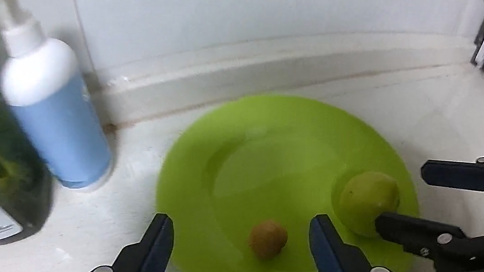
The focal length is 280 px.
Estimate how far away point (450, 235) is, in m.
0.100
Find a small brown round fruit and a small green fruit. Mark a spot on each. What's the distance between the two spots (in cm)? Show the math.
Small brown round fruit: pixel (268, 236), depth ≈ 18.2 cm
Small green fruit: pixel (370, 193), depth ≈ 18.1 cm
Offset across the image ≈ 7.8 cm
Depth offset = 18.2 - 18.1 = 0.1 cm
Total distance = √(offset across the image² + depth offset²) = √(7.8² + 0.1²) = 7.8 cm
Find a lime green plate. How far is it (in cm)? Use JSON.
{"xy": [261, 158], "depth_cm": 25.5}
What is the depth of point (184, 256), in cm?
17.9
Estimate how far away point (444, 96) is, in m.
0.358
